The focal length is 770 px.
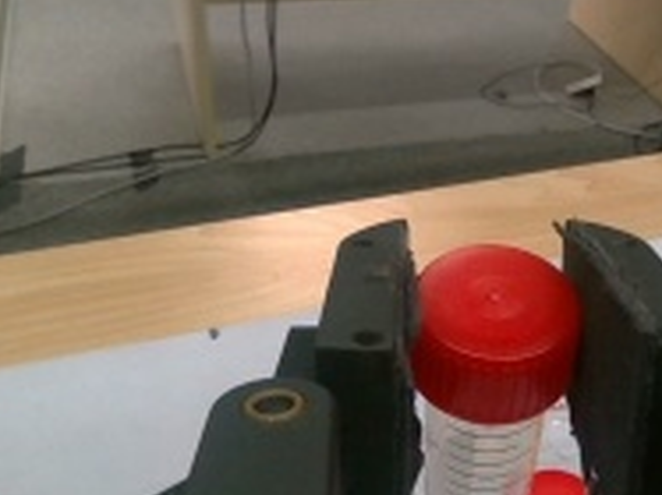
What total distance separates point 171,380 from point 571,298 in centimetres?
26.4

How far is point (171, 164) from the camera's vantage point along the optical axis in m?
1.66

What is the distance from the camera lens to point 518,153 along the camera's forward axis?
1.73m

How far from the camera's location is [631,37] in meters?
2.01

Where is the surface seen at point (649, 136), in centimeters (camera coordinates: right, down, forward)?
(77.0, -27.0, 179.8)

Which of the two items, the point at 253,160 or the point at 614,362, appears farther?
the point at 253,160

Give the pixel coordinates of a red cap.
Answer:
[497,327]

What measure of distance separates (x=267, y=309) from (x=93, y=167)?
1345mm

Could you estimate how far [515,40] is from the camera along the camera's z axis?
7.197ft

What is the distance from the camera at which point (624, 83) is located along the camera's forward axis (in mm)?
2016

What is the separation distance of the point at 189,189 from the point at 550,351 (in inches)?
60.65

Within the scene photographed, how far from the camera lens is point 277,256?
43.2cm

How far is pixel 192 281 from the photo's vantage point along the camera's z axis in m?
0.42

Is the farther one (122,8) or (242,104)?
(122,8)

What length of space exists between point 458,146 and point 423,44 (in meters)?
0.54

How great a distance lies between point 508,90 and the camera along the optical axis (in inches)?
77.41

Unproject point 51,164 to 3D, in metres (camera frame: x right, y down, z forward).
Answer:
(-0.573, -0.170, 1.659)

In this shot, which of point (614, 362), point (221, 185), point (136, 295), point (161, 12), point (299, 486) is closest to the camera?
point (299, 486)
